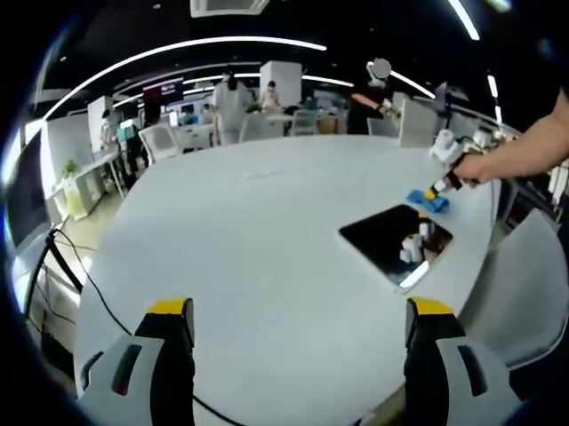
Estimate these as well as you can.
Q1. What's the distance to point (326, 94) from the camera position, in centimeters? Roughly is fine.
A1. Approx. 504 cm

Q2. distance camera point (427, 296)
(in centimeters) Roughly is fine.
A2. Approx. 20 cm

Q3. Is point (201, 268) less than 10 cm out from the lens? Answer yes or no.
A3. No

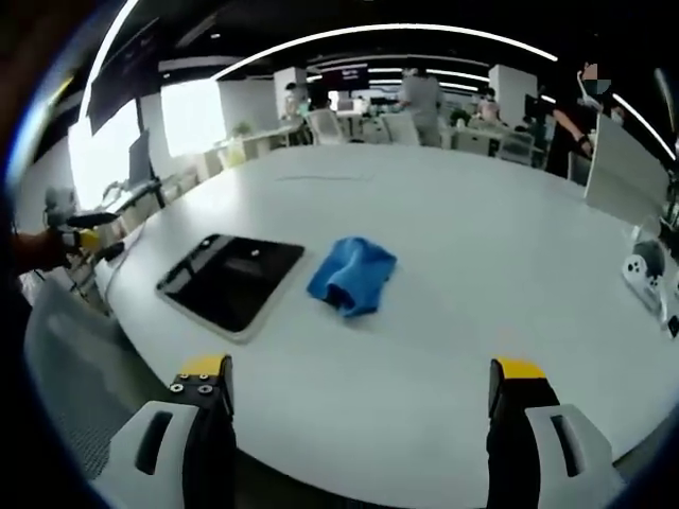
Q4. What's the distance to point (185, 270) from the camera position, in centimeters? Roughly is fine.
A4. Approx. 29 cm

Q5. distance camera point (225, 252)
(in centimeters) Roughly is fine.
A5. Approx. 32 cm

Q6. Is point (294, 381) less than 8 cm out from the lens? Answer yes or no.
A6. No

